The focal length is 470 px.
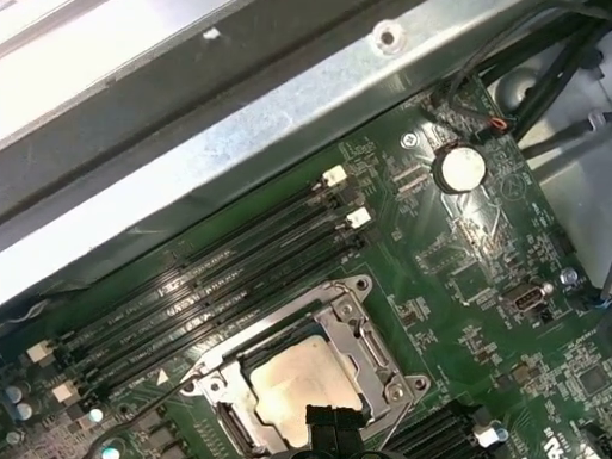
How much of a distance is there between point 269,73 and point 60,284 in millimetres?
167

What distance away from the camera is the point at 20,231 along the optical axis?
6.9 cm

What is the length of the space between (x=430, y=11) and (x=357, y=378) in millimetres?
177

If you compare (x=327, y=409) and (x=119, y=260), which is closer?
(x=327, y=409)

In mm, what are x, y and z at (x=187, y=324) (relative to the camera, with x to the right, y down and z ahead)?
(-55, 45, 219)

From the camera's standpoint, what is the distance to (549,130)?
0.240 metres

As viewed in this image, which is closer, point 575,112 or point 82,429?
point 82,429

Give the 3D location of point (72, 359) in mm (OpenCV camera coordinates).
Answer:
(-104, 58, 207)

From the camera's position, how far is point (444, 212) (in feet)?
0.735

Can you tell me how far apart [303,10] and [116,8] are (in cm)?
21.2

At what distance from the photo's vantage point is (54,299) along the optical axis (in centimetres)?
21.0

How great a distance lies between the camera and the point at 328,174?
0.203 metres

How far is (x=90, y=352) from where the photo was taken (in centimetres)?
21.5

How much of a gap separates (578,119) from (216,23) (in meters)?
0.232

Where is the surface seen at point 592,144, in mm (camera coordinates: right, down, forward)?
(147, -43, 241)

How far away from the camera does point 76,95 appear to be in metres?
0.241

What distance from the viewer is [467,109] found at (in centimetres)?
20.5

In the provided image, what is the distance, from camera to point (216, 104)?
0.229 feet

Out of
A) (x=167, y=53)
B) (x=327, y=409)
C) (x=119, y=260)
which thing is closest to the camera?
(x=167, y=53)

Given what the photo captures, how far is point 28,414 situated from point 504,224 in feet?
0.782

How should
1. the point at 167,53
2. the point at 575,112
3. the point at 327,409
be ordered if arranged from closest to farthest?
the point at 167,53
the point at 327,409
the point at 575,112

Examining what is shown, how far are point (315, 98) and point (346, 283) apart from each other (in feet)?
0.519

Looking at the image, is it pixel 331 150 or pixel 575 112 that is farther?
pixel 575 112
